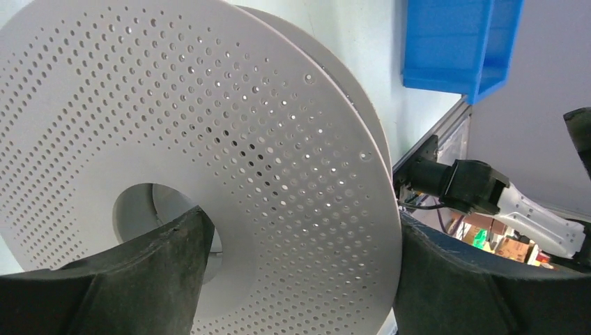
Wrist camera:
If the goal is clearance from the blue bin seen at (461, 31), is the correct sideways move for the gripper right or left? -> left
What direction should the gripper shift laterally to get closer to the perforated flange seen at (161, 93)? -> left
Against the perforated flange, is the blue bin seen at (461, 31) farther from or nearer to the camera? Reply farther or closer. -> farther
Vertically in the image, from the perforated flange to the blue bin seen at (461, 31): up or down? -> up
